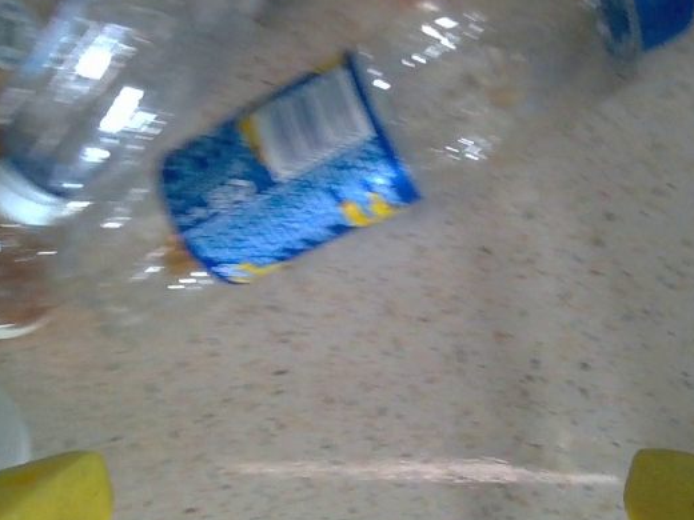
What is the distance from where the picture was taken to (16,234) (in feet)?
0.76

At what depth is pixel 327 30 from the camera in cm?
21.9

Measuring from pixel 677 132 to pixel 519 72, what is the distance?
0.06 m

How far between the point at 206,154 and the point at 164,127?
0.265ft

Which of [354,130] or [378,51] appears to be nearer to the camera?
[354,130]

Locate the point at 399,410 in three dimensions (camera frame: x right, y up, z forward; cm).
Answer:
(2.2, -6.3, 21.7)

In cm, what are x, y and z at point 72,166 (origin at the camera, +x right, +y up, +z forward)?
(-11.3, 3.9, 21.8)

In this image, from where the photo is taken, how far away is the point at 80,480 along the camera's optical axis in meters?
0.08

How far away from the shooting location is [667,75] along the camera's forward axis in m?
0.19

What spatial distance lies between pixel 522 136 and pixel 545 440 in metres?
0.12

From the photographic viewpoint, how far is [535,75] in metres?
0.20

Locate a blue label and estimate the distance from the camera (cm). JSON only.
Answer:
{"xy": [283, 179], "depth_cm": 16.4}

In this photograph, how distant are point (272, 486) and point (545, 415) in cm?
12.4

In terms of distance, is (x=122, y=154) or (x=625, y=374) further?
(x=122, y=154)

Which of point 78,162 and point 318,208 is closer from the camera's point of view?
point 318,208

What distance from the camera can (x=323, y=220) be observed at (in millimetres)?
171

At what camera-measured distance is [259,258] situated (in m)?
0.18

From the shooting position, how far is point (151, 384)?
249 mm
